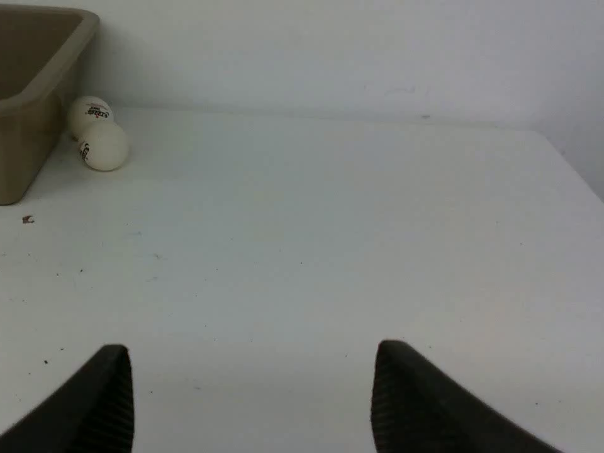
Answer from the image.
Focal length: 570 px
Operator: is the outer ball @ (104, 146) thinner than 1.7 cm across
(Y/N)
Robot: N
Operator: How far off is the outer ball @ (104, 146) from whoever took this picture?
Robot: 46.0 cm
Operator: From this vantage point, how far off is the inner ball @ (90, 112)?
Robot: 49.0 cm
